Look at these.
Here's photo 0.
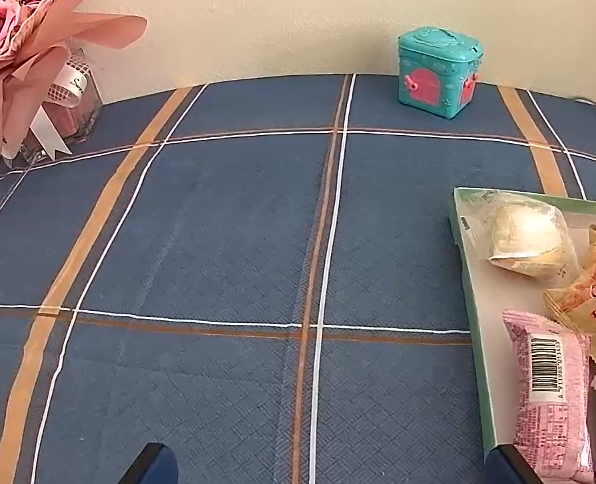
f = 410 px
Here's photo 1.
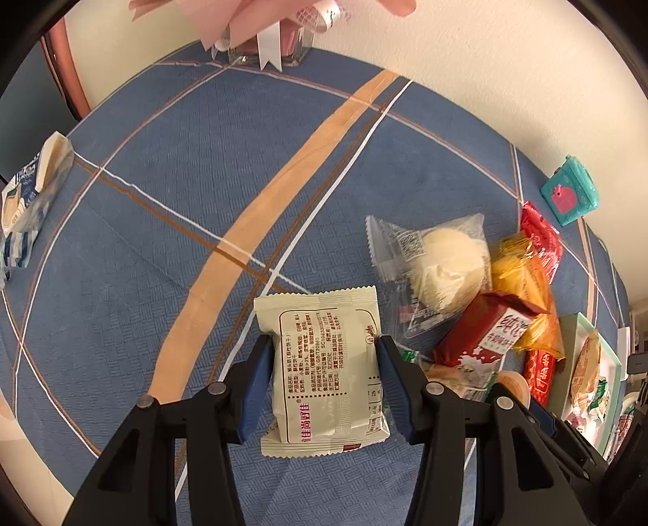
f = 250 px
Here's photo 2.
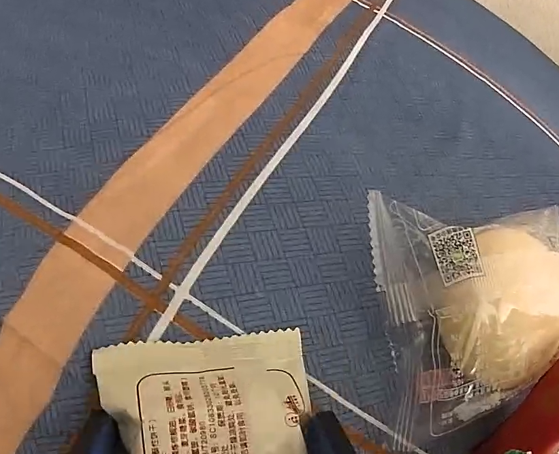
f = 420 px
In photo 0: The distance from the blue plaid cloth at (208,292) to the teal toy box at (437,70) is 32 cm.
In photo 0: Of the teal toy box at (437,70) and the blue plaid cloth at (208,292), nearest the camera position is the blue plaid cloth.
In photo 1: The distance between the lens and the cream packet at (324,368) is 11 cm.
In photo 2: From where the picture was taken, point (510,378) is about 12 cm away.
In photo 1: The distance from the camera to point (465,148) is 24 cm.
